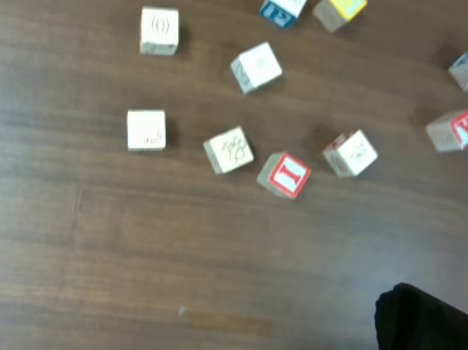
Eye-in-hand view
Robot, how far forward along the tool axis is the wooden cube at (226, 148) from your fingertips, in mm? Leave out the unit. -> 242
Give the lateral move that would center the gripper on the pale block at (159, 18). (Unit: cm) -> left by 2.8
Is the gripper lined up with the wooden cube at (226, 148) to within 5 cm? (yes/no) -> no
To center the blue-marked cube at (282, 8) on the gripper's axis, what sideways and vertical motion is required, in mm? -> right by 80; up by 35
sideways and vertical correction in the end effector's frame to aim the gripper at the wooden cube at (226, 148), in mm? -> right by 28; down by 69
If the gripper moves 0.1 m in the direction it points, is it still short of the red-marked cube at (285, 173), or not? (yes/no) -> yes
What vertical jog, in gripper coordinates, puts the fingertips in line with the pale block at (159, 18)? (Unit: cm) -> up by 3.0
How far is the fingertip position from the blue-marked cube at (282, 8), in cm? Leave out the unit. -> 32.7
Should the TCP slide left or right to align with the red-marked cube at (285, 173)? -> right
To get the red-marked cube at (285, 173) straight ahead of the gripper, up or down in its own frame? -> down
